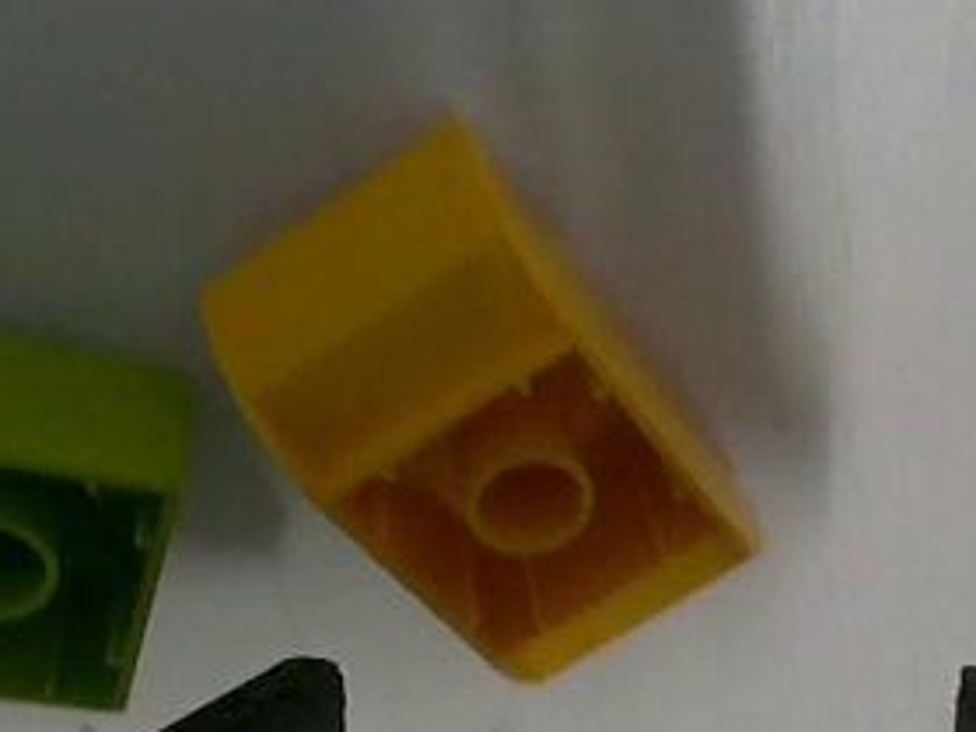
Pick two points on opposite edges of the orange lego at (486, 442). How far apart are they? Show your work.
Physical size ≈ 5.5 cm
Edge pixels: (312, 218), (627, 625)
Size in pixels = √((627 − 312)² + (625 − 218)²) = 515 px
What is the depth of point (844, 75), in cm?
14.2
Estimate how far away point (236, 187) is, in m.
0.134
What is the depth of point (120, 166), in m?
0.130
